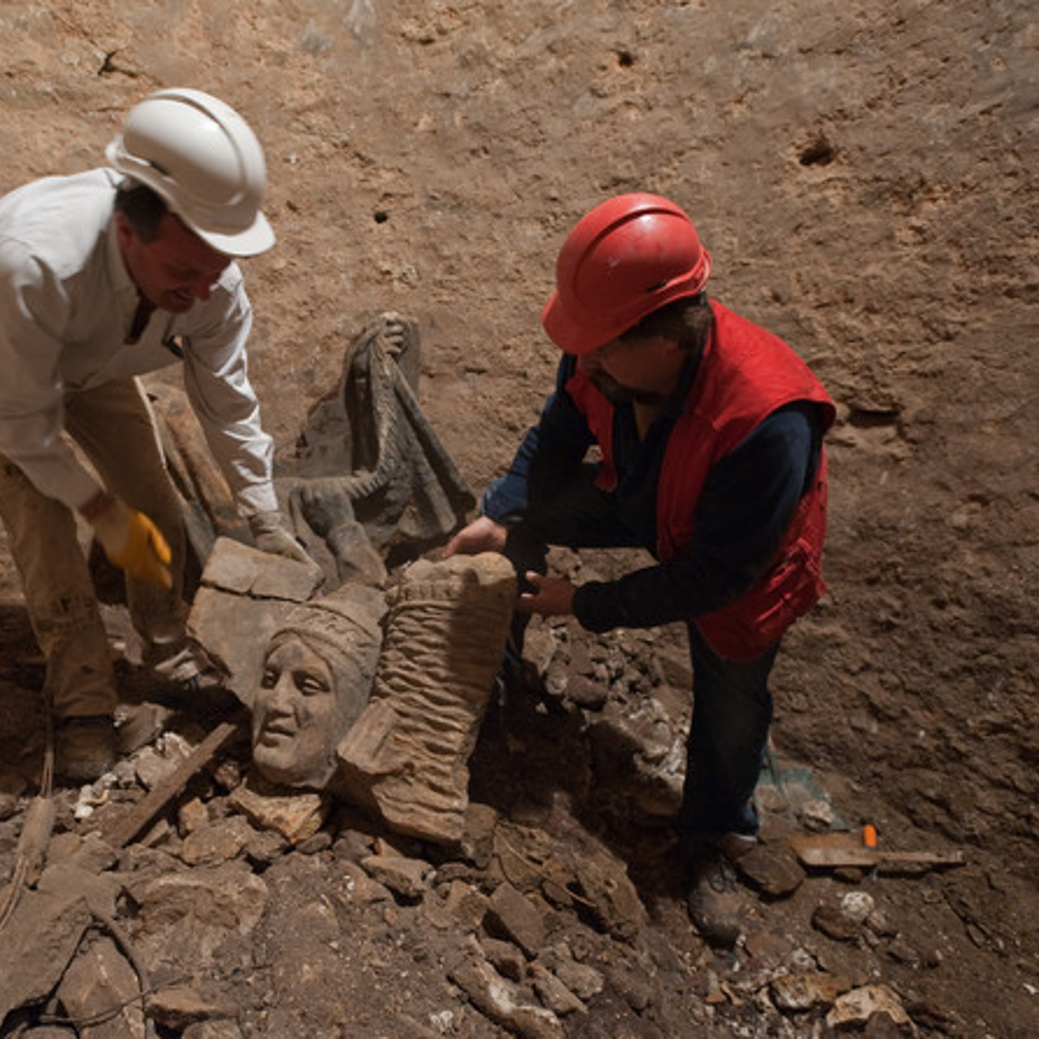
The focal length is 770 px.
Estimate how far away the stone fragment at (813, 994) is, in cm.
236.1
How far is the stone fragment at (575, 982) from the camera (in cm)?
220.9
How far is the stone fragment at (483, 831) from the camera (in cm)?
250.4
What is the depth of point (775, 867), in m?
2.697
